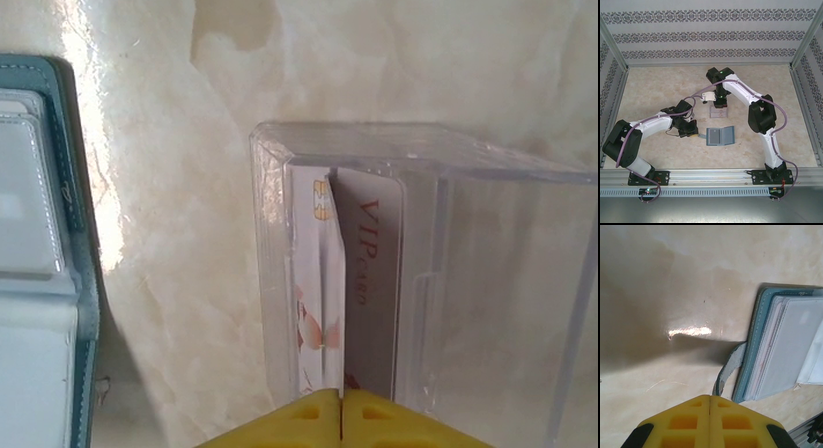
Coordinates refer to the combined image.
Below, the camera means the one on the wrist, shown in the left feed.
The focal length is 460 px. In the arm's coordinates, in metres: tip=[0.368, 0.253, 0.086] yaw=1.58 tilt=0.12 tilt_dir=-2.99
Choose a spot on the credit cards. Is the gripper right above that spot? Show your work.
Credit cards: pixel (375, 295)
Where the gripper would land: (343, 327)
Gap right in the image ~ 0.009 m
Gap up in the image ~ 0.010 m
Image right, in the arm's axes = (cos(yaw), sin(yaw)) = (cos(1.58), sin(1.58)) = (-0.009, 1.000)
Image up, in the arm's axes = (-sin(yaw), cos(yaw)) = (-1.000, -0.009)
Move = gap right * image right + gap up * image up = 0.009 * (-0.009, 1.000) + 0.010 * (-1.000, -0.009) = (-0.010, 0.009) m
New position = tip + move = (0.368, 0.253) + (-0.010, 0.009) = (0.358, 0.262) m
Length of the move = sqrt((-0.010)**2 + 0.009**2) = 0.013 m
Lined up (within 0.02 m)? 0.013 < 0.02, so yes
